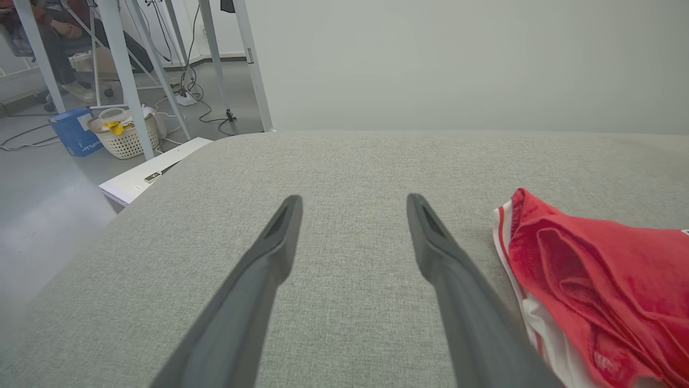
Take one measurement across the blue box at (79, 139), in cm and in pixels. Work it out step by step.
Physical size ≈ 21.4 cm
Edges: (68, 111), (86, 155)
Apparent size = sqrt((86 - 68)^2 + (155 - 111)^2) = 48 px
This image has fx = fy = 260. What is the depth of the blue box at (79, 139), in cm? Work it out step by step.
Depth = focal length * physical size / apparent size = 260 * 21.4 / 48 = 115.9 cm
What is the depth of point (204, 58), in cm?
265.3
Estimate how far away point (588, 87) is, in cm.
50.6
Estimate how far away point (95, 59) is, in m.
1.92
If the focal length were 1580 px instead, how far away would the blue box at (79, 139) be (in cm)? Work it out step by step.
Depth = focal length * physical size / apparent size = 1580 * 21.4 / 48 = 704.4 cm
